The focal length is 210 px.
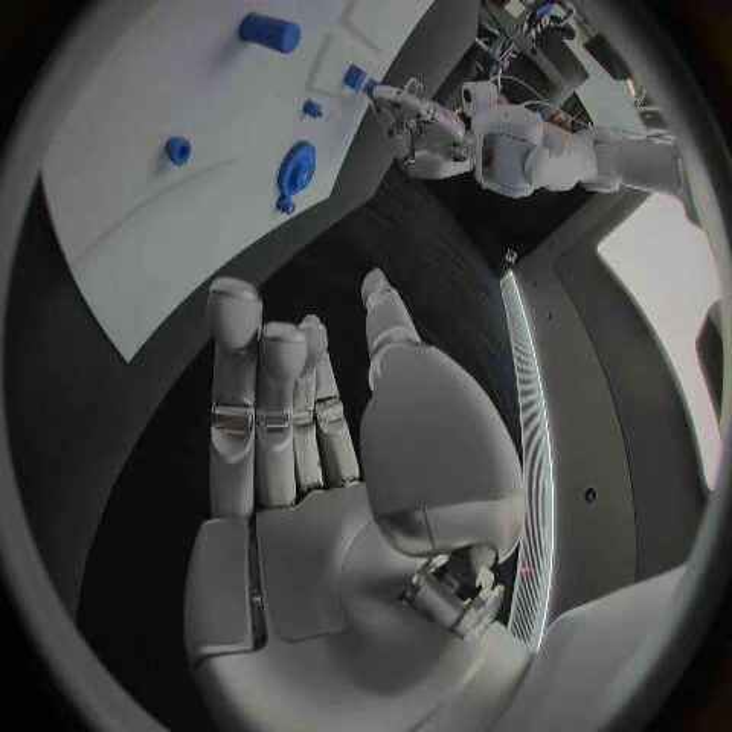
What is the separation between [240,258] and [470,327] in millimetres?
1423

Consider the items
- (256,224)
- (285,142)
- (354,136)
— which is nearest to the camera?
(285,142)

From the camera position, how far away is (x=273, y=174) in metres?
0.180

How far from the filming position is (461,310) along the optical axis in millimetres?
1332

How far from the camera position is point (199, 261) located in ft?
0.517

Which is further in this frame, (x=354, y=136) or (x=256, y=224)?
(x=354, y=136)

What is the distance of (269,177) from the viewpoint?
17.7 cm

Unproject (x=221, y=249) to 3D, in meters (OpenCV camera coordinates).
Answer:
(-0.156, -0.102, 0.181)

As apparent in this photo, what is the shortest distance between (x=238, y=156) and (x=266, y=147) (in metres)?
0.034

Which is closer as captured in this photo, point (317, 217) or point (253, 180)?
point (253, 180)

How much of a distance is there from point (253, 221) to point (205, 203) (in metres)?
0.087

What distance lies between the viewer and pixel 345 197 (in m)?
0.479

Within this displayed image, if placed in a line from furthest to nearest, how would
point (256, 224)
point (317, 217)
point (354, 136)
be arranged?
point (317, 217), point (354, 136), point (256, 224)

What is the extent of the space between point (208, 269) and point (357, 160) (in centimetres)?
38.7

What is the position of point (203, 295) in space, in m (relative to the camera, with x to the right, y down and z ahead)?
(-0.197, -0.069, 0.203)

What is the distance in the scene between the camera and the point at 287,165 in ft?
0.589

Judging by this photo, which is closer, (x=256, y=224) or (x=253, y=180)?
(x=253, y=180)

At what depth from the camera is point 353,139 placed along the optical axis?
292 millimetres

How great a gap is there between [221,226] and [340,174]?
1.003 ft

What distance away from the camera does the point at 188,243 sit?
131 mm

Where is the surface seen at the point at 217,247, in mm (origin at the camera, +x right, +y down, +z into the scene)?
(-156, -100, 173)

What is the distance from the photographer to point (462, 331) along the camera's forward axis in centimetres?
123.0

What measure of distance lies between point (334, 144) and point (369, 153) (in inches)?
9.11
